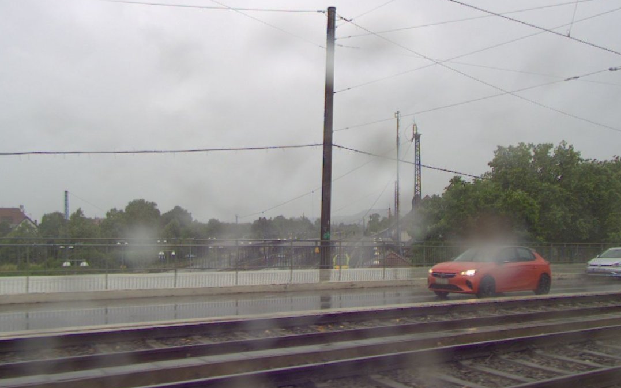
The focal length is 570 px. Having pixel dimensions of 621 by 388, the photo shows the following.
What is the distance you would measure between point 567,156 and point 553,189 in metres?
6.07

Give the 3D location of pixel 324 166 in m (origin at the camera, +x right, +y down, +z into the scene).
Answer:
(0.62, -1.16, 25.71)

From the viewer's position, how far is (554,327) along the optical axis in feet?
28.8

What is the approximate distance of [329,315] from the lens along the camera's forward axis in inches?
370

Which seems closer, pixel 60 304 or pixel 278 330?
pixel 278 330

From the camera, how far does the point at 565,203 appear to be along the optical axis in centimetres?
7956

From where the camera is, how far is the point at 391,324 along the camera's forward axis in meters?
8.10

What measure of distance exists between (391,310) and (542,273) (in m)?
8.68

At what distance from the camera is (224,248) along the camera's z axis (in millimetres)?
22067

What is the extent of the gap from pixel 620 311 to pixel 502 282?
6.08 metres

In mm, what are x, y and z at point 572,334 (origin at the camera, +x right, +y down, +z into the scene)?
(3572, 1845, 7927)

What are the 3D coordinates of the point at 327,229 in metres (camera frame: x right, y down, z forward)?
(0.72, 1.54, 25.60)

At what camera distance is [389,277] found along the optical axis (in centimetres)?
2099

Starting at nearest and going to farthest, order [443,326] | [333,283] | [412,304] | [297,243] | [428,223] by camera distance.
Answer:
1. [443,326]
2. [412,304]
3. [333,283]
4. [297,243]
5. [428,223]

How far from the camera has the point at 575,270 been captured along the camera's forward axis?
2768 centimetres

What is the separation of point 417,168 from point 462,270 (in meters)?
36.1

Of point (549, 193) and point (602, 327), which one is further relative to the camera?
point (549, 193)

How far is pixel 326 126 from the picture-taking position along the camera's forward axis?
1012 inches

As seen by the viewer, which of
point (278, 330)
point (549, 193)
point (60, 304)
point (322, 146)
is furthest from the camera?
point (549, 193)

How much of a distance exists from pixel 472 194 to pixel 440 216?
8.06 ft

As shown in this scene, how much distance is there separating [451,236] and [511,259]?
68.8ft

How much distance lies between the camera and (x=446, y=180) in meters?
41.3
